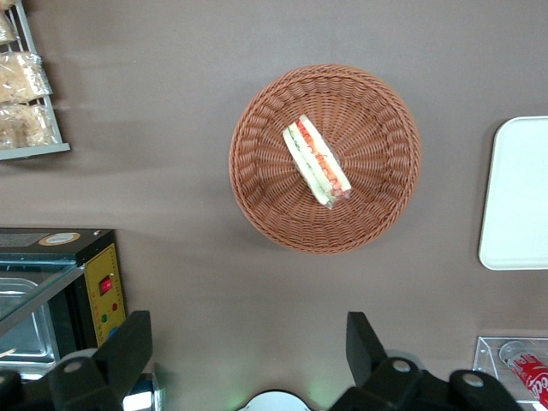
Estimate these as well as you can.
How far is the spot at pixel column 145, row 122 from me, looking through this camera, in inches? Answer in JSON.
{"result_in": 22.1}

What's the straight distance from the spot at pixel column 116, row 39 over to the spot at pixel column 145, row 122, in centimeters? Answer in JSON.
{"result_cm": 13.3}

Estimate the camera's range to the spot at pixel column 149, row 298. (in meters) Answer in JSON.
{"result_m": 0.657}

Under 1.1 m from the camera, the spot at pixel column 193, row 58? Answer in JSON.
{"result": true}

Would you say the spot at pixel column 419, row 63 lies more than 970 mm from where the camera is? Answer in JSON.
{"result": false}

